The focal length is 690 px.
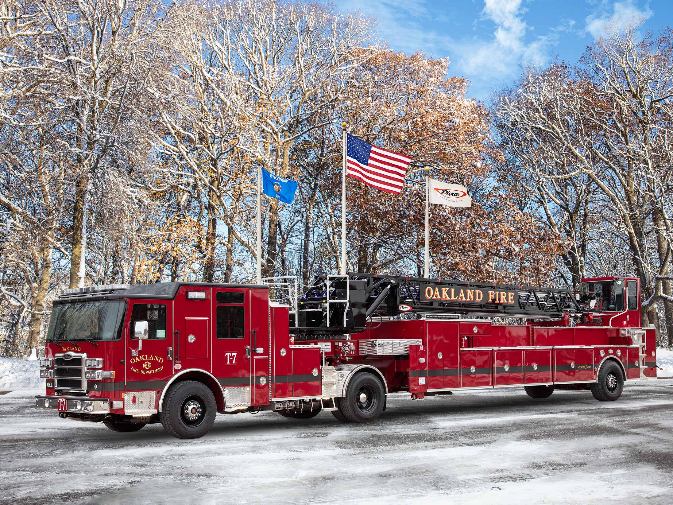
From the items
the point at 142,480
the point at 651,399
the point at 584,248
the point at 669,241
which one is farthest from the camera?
the point at 584,248

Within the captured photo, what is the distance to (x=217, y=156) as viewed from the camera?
29818 millimetres

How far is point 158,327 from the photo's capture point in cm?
1125

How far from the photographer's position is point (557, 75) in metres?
38.8

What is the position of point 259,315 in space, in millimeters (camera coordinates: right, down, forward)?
(-1397, 1140, 12545)

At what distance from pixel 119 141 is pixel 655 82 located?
2621 cm

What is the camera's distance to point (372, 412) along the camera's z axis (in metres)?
14.0

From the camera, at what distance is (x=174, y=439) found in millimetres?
11792

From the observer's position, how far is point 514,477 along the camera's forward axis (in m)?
8.41

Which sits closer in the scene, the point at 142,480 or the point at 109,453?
the point at 142,480

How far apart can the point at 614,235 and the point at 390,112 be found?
1592cm

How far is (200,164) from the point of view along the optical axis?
2987cm

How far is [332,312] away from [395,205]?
18060 mm

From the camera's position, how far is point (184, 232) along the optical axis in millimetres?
28056

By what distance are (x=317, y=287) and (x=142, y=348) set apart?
466cm

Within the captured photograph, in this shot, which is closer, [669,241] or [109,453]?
[109,453]

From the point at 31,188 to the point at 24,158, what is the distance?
1264 millimetres

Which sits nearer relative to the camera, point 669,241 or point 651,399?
point 651,399

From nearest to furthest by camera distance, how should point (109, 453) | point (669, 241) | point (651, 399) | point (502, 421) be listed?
1. point (109, 453)
2. point (502, 421)
3. point (651, 399)
4. point (669, 241)

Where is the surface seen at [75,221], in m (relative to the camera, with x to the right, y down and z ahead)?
(-9.27, -1.11, 24.47)

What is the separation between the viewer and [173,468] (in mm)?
9118

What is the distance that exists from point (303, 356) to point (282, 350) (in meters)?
0.55

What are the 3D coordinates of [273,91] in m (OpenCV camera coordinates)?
(-2.87, -7.35, 31.54)
